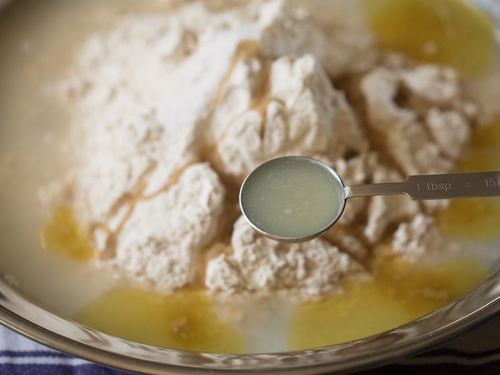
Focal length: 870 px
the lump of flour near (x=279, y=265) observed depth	37.5 centimeters
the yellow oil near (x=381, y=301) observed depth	38.3 centimeters
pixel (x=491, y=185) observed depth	35.6 centimeters
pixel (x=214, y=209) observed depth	38.0 centimeters
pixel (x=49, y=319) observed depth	35.8 centimeters
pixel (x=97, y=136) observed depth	41.7 centimeters
